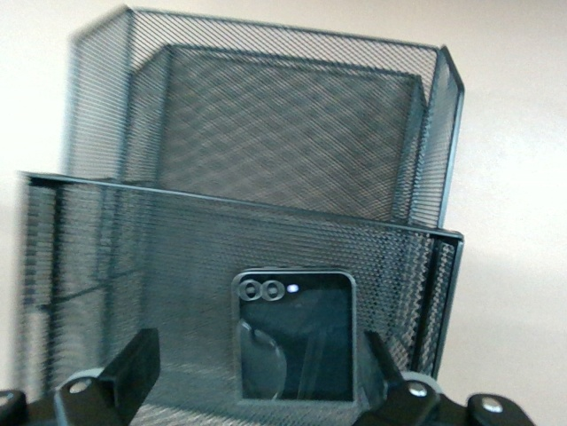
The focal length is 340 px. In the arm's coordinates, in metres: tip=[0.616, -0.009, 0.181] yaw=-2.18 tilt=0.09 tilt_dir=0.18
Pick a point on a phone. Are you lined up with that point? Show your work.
Phone: at (294, 333)
Spot straight below the gripper: (271, 311)
Gap right in the picture ≈ 0.014 m
Gap up in the picture ≈ -0.012 m
Picture right, in the arm's axes = (cos(yaw), sin(yaw)) = (cos(-2.18), sin(-2.18)) = (-0.572, -0.820)
Picture up, in the arm's axes = (-sin(yaw), cos(yaw)) = (0.820, -0.572)
Move = gap right × picture right + gap up × picture up = 0.014 × (-0.572, -0.820) + (-0.012) × (0.820, -0.572) = (-0.018, -0.005) m
New position = tip + move = (0.616, -0.009) + (-0.018, -0.005) = (0.598, -0.014) m
Distance to move = √((-0.018)² + (-0.005)²) = 0.019 m
Lined up (within 0.02 m)? 0.019 < 0.02, so yes
